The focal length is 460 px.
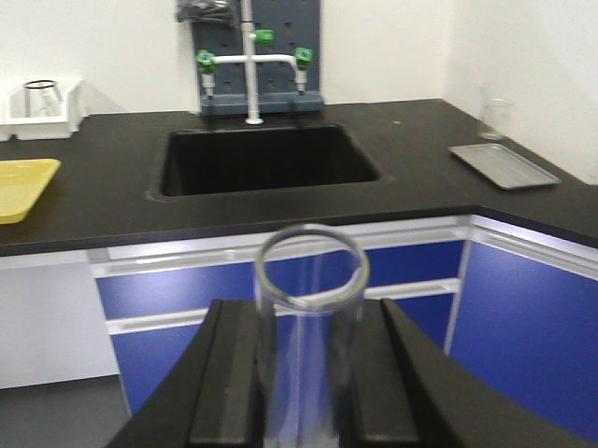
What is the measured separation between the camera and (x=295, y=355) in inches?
3.62

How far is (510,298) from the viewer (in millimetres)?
1021

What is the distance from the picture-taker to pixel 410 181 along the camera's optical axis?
104.1 cm

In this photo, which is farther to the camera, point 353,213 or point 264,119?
point 264,119

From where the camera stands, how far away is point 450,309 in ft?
3.684

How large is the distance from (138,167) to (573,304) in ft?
3.288

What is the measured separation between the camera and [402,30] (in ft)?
4.935

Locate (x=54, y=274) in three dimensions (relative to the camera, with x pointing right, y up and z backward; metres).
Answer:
(-0.643, -0.175, -1.231)

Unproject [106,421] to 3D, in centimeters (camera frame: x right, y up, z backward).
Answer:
(-59.7, -66.8, -145.6)

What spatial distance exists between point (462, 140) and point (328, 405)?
1278 millimetres

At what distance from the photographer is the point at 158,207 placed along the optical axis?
0.939 m

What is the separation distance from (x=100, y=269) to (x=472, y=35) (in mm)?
1226

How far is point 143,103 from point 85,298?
2.045 ft

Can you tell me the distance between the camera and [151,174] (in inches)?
42.37

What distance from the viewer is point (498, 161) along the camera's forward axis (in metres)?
1.124

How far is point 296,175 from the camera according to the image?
1442mm

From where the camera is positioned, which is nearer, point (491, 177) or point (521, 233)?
point (521, 233)

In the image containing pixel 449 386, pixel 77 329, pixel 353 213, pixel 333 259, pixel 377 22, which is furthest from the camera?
pixel 377 22

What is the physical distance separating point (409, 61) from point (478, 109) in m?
0.298

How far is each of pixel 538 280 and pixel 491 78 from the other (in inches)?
25.35

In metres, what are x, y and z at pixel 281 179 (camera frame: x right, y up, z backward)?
(-0.050, 0.091, -1.439)

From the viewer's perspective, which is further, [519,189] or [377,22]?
[377,22]

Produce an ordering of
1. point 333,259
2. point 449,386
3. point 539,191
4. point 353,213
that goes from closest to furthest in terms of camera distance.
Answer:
point 449,386, point 333,259, point 353,213, point 539,191
